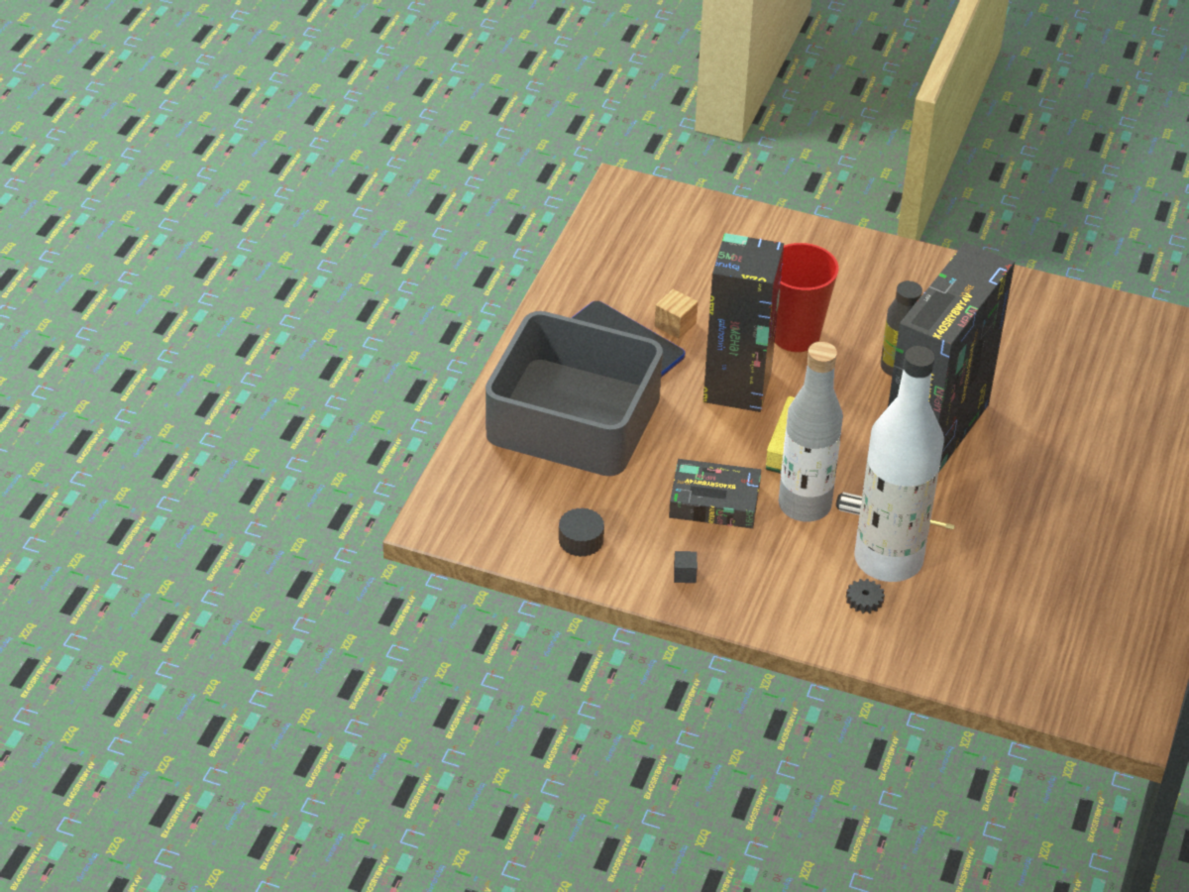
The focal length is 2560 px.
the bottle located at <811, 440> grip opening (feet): 0.2
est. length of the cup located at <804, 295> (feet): 0.4
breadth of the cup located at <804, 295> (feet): 0.2
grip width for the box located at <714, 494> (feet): 0.3
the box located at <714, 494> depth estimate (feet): 9.3
